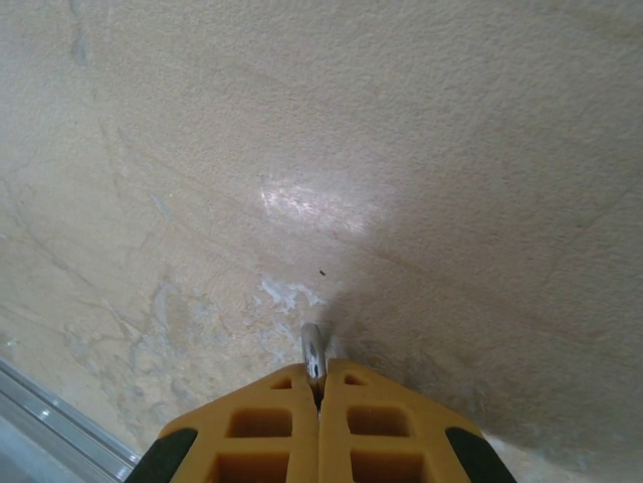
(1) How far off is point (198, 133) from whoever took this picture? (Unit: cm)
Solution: 9.4
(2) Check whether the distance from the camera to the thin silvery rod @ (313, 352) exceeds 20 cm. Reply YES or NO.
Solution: NO
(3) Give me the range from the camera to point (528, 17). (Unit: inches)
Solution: 2.2
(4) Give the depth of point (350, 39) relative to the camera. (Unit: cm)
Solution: 6.9
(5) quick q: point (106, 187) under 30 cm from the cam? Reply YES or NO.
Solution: YES
